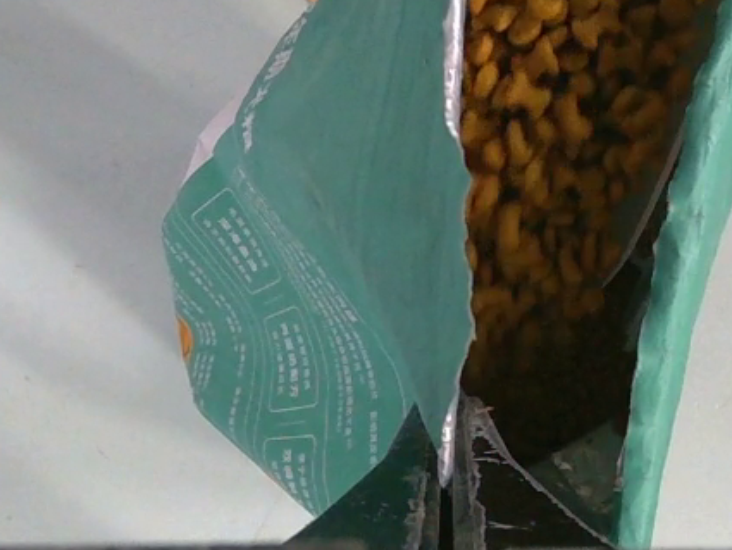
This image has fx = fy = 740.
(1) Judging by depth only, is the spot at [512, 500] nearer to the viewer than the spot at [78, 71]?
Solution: yes
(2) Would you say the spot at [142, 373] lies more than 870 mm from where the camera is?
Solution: no
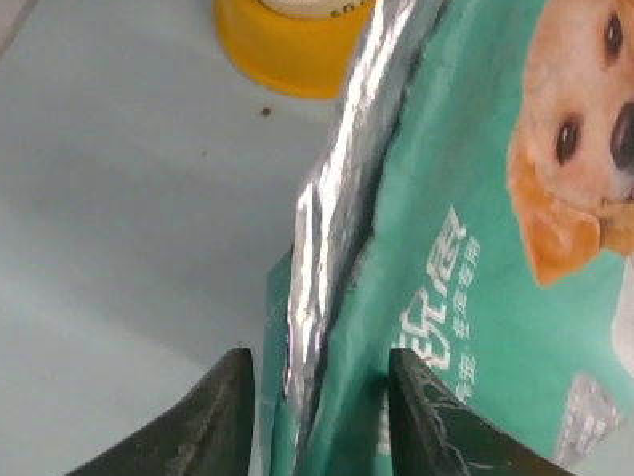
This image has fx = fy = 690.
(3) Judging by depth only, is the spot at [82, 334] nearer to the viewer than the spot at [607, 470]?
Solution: no
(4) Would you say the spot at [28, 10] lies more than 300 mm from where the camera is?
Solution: yes
